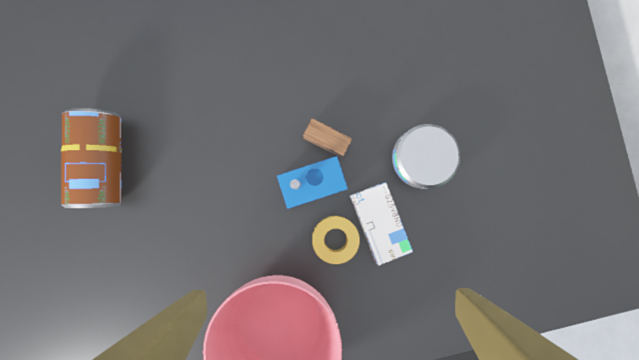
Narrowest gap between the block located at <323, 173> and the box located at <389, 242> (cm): 1
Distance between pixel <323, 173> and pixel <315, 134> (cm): 5
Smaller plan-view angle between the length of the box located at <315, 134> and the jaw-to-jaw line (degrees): 28
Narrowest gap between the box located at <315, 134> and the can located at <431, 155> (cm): 6
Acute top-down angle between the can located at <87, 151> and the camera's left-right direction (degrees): 89
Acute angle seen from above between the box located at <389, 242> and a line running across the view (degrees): 69
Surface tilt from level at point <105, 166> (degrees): 55
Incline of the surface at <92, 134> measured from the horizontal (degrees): 30
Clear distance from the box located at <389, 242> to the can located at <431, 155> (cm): 2
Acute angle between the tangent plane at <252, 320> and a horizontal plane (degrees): 0
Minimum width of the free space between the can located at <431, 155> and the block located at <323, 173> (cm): 7
